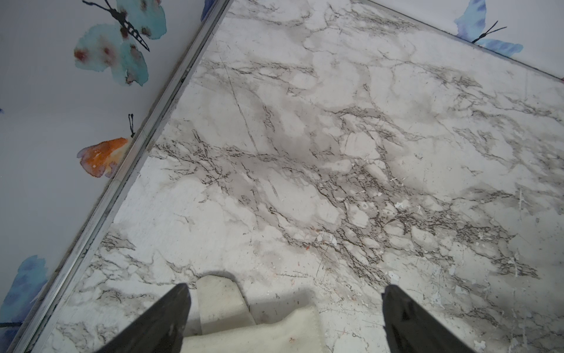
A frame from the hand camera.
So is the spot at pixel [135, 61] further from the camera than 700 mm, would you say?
No

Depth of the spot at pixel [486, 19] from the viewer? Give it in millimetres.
From the lens, the spot at pixel [486, 19] is about 331 mm away.

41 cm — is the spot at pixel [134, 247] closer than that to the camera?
Yes

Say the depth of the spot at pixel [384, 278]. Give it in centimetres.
The spot at pixel [384, 278] sits 25.1 cm from the camera.

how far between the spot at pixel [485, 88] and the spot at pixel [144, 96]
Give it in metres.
Taking depth into account, the spot at pixel [485, 88] and the spot at pixel [144, 96] are 0.553 m apart.

